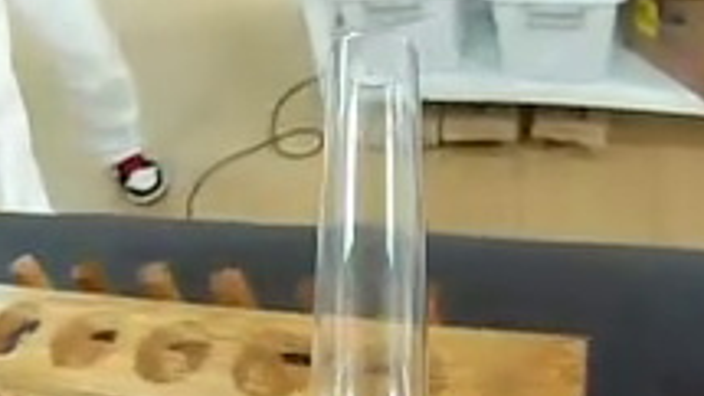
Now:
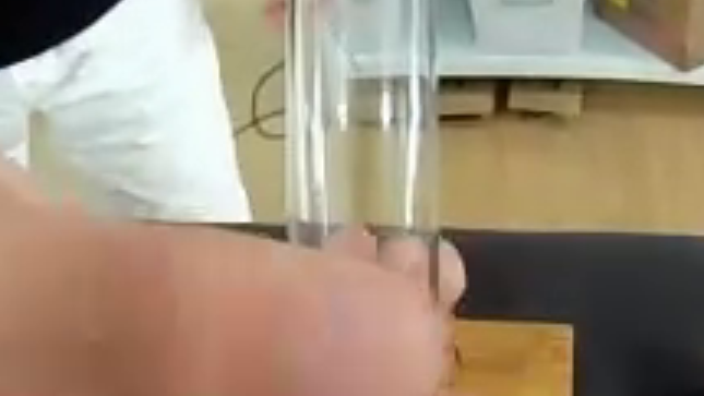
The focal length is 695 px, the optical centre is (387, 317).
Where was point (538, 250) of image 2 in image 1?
[557, 274]
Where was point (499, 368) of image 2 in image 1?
[489, 391]
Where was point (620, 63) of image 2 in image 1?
[647, 94]
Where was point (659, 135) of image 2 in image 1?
[686, 169]
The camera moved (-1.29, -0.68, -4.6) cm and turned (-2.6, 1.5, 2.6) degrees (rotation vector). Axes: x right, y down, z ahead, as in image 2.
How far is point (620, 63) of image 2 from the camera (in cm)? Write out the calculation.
In image 1: (647, 94)
Lens distortion: too large to triangulate
Estimated depth ≈ 142.1 cm
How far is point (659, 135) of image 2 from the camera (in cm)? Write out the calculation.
In image 1: (686, 169)
Lens distortion: too large to triangulate
Estimated depth ≈ 150.1 cm
